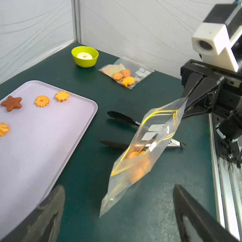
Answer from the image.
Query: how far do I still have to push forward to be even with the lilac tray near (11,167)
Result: about 15.8 cm
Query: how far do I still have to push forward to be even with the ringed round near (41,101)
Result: about 33.9 cm
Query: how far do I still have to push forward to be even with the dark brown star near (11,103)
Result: about 30.5 cm
